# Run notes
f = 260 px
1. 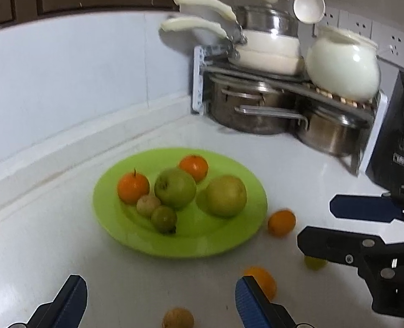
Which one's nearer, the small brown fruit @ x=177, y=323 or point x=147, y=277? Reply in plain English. Closer: the small brown fruit @ x=177, y=323
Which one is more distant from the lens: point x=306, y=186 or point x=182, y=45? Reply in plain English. point x=182, y=45
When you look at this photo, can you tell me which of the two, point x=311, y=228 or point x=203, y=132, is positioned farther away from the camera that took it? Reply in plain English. Probably point x=203, y=132.
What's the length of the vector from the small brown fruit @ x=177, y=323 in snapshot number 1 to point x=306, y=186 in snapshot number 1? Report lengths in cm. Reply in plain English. Around 30.5 centimeters.
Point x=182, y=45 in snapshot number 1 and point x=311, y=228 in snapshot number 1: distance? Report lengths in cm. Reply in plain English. Close to 50.7 centimeters.
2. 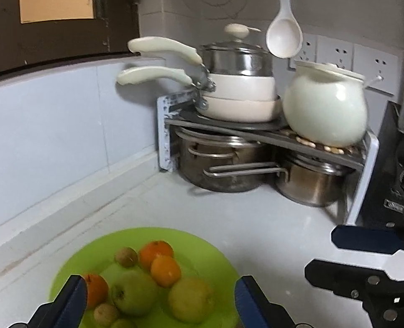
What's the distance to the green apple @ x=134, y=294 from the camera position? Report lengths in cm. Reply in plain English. It's 22.0 centimeters away.
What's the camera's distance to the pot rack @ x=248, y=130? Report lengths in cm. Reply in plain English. Maybe 43.4 centimeters.
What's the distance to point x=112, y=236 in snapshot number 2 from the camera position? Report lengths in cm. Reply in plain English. Roughly 33.0 centimeters from the viewpoint.
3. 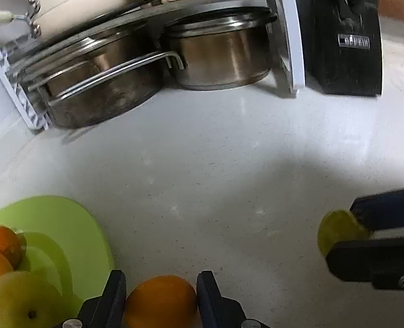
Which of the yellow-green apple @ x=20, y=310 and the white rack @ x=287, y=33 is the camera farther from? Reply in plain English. Probably the white rack.
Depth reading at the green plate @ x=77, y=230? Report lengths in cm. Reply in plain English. Close to 15.5 centimeters.
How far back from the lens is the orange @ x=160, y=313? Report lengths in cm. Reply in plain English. Maybe 9.3 centimeters.
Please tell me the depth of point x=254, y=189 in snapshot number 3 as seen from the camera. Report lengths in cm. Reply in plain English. I'd estimate 18.1 centimeters.
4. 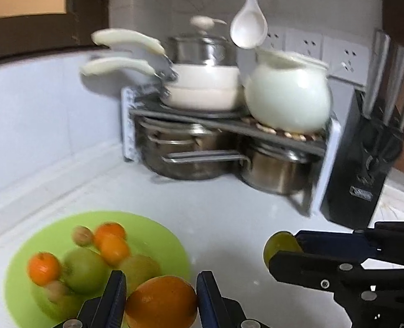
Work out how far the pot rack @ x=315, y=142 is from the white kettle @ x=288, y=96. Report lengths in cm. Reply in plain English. My estimate is 8.9 centimeters.
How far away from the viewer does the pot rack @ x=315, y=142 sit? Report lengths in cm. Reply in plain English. About 39.8 centimeters.
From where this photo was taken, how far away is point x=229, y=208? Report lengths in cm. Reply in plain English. Roughly 42.6 centimeters from the viewpoint.
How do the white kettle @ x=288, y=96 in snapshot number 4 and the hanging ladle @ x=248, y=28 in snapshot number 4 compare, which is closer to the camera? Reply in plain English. The white kettle sits closer.
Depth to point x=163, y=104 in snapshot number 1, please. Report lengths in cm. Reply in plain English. I'd estimate 53.7 centimeters.
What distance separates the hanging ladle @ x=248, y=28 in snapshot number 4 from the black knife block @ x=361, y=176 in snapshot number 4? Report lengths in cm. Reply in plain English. roughly 33.0 centimeters
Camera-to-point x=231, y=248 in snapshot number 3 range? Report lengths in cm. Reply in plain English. It's roughly 14.6 centimeters from the lens.
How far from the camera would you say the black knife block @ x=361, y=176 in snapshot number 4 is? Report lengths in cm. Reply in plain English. Close to 37.9 centimeters.
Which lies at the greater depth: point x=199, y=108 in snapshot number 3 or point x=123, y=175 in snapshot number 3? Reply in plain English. point x=199, y=108 in snapshot number 3
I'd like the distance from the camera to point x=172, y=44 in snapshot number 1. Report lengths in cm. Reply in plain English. It's about 51.0 centimeters away.
